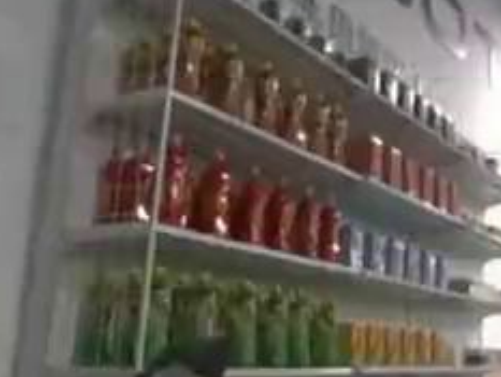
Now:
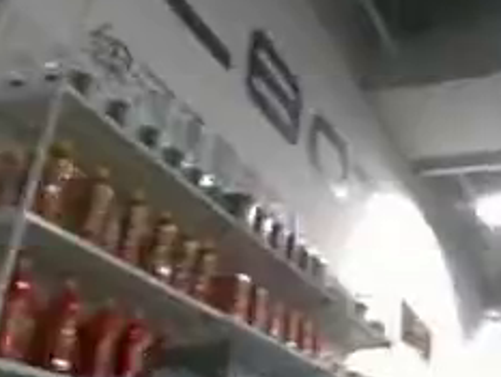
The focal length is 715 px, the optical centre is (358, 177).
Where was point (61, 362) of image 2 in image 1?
[222, 227]
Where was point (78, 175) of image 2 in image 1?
[210, 52]
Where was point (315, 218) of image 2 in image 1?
[438, 78]
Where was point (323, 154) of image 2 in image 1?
[440, 13]
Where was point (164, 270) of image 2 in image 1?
[301, 137]
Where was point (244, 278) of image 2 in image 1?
[376, 141]
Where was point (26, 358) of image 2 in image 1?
[191, 225]
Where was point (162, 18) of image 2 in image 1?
out of view
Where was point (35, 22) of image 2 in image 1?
out of view
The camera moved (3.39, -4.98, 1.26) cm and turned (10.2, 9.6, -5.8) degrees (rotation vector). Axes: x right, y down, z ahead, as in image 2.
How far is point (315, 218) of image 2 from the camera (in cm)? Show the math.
Match in image 1: (438, 78)
Lens distortion: small
Corrected for the turn = (438, 78) rotated by (-10.2, -9.6, 5.8) degrees = (321, 209)
Disparity in y = 209 - 218 = -9 px, too small to triangulate
Estimated depth: about 419.3 cm
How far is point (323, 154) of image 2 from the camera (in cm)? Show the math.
Match in image 1: (440, 13)
Lens distortion: small
Corrected for the turn = (440, 13) rotated by (-10.2, -9.6, 5.8) degrees = (329, 147)
Disparity in y = 147 - 154 = -7 px, too small to triangulate
Estimated depth: about 433.3 cm
